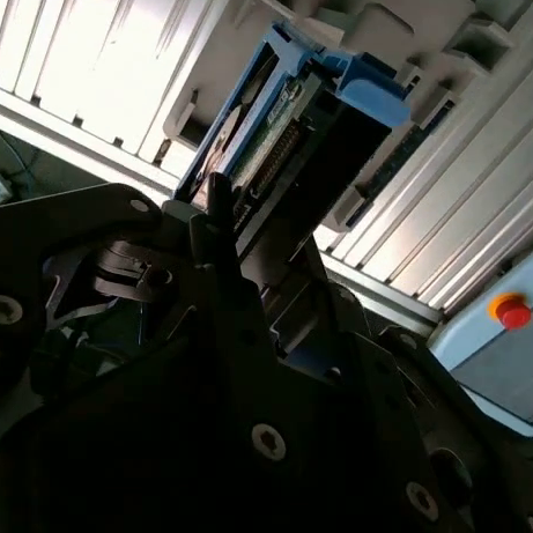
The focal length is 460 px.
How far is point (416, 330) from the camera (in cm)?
53.3
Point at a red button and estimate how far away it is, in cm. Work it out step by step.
Pixel: (512, 312)
Edges: (501, 322), (527, 305)
Apparent size = sqrt((527 - 501)^2 + (322 - 305)^2) = 31 px
True size: about 3.0 cm
Depth = focal length * true size / apparent size = 460 * 3.0 / 31 = 44.5 cm
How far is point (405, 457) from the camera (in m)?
0.076
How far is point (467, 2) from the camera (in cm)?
35.3
